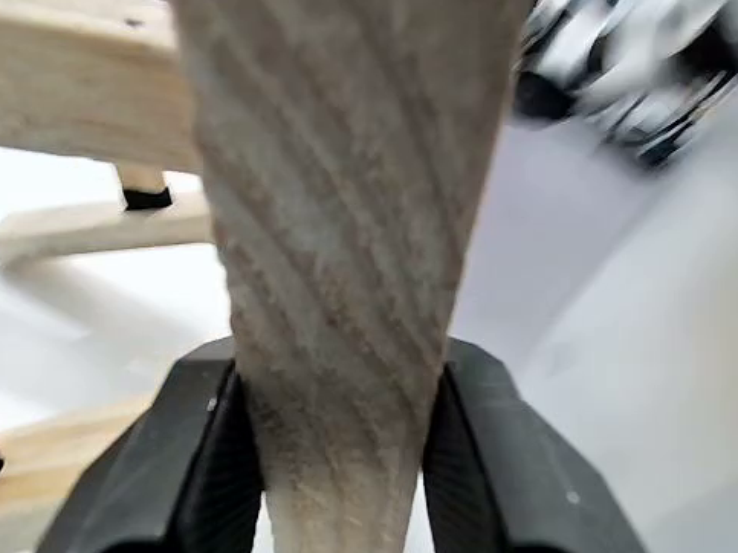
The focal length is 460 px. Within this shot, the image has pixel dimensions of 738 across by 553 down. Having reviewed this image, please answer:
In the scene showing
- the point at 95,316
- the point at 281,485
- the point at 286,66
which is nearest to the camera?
the point at 286,66

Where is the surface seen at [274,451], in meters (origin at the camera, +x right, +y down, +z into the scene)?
(-0.015, 0.028, 0.071)

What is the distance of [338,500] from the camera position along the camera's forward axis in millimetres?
78

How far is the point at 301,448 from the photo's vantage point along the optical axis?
0.232 feet

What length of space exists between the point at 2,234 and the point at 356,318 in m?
0.32

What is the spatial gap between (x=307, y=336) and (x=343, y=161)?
23 mm

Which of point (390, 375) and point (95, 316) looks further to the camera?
point (95, 316)

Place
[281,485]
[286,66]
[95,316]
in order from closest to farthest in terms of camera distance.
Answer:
[286,66] → [281,485] → [95,316]

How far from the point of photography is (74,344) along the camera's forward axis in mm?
252

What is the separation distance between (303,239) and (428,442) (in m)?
0.04

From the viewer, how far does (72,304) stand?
0.27m

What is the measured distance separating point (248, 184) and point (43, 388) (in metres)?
0.24

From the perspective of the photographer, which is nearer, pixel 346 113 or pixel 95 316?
pixel 346 113

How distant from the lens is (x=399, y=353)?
0.06m

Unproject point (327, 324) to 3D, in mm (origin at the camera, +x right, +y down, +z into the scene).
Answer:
(-6, 6, 61)

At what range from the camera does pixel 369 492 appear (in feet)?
0.25

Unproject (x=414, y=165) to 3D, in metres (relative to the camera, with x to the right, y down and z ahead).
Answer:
(0.005, -0.013, 0.056)

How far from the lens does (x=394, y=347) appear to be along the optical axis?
0.06 metres

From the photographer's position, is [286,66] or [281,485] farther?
[281,485]

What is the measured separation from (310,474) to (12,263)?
0.970 ft

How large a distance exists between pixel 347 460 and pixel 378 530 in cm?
2.1

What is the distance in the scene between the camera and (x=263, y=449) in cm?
7.1

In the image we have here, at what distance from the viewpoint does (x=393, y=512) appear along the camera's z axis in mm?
81
